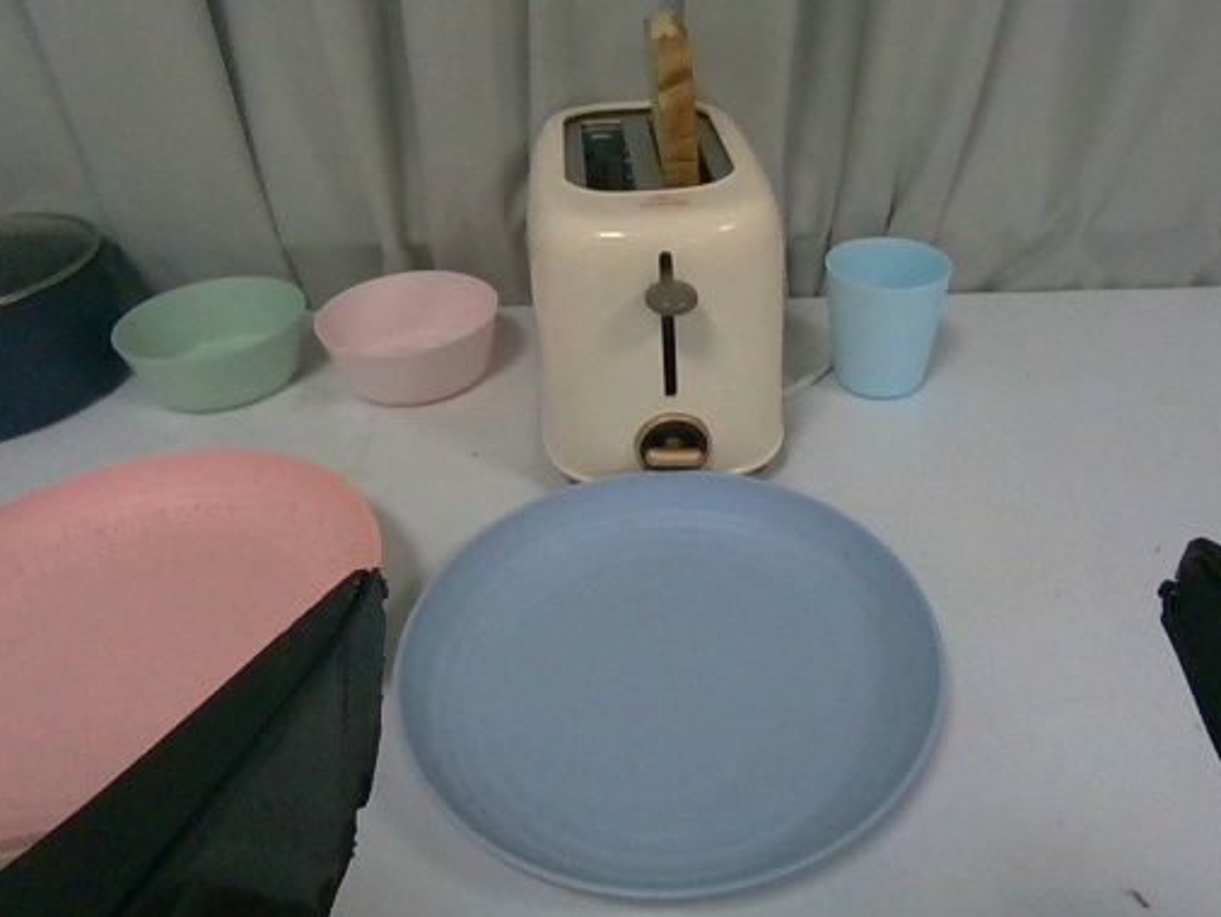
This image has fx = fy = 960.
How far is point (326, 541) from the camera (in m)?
0.487
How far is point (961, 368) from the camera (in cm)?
63.5
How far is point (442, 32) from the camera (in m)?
0.597
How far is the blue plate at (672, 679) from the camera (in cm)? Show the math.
Actual size ≈ 22.0 cm
Edges: (396, 685), (939, 685)
Apparent size = 939 − 396 = 543 px
Depth = focal length × actual size ÷ apparent size = 960 × 22.0 ÷ 543 = 38.9 cm
